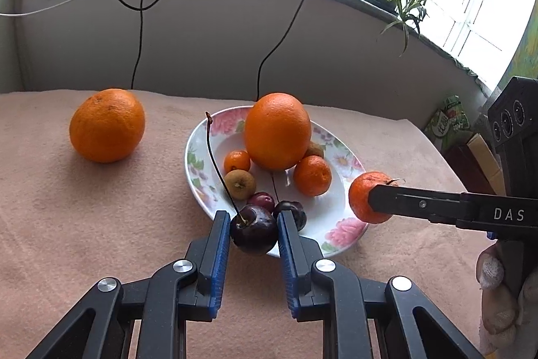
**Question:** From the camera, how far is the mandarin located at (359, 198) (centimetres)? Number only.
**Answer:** 16.5

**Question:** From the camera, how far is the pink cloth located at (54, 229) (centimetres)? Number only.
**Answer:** 14.3

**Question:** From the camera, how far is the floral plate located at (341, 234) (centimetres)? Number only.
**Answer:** 18.7

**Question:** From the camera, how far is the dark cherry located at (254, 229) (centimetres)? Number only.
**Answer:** 11.4

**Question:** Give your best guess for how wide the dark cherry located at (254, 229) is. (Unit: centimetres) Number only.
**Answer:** 2.3

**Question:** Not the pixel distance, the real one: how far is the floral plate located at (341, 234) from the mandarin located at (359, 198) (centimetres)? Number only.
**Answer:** 4.0

